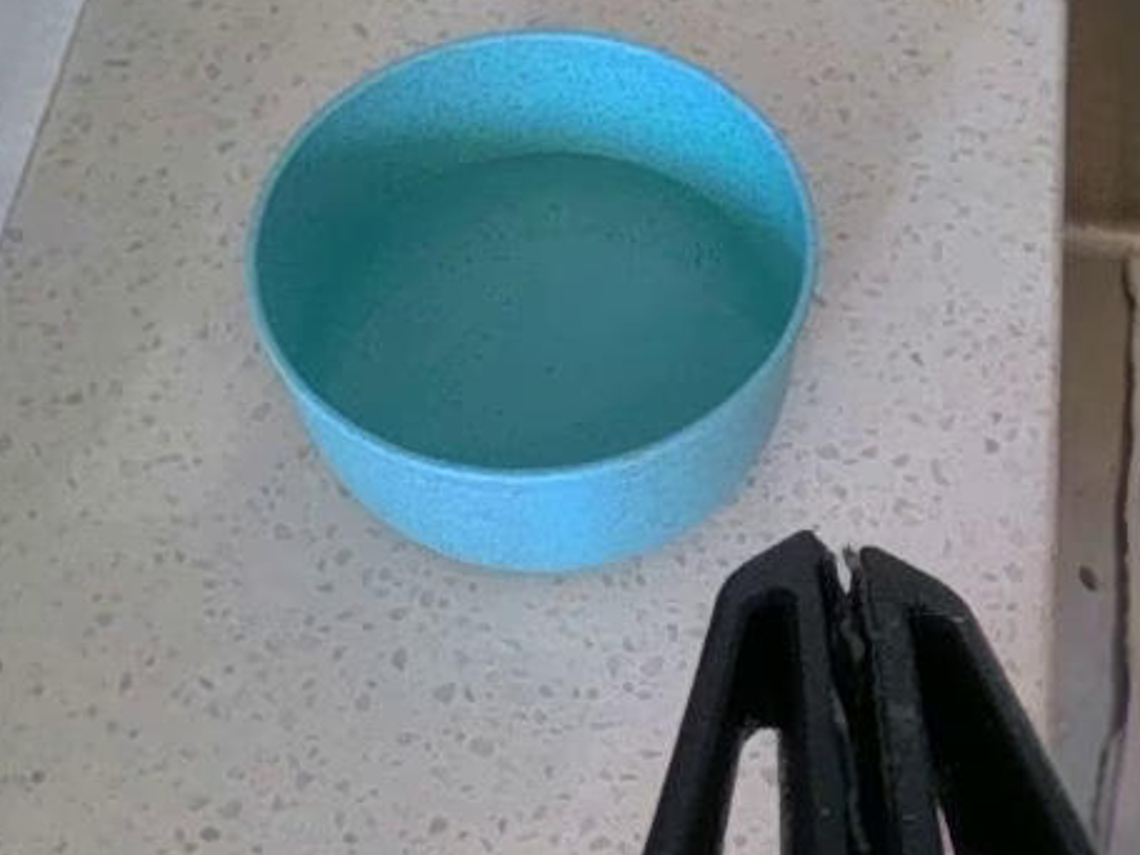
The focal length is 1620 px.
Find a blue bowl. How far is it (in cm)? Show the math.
Pixel: (533, 233)
Endpoints: (438, 549), (608, 39)
Apparent size = sqrt((608 - 438)^2 + (549 - 39)^2) = 538 px
True size ≈ 12.0 cm
Distance = focal length * true size / apparent size = 1620 * 12.0 / 538 = 36.1 cm
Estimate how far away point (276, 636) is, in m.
0.348
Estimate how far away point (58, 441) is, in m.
0.367
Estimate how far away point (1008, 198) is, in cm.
41.0
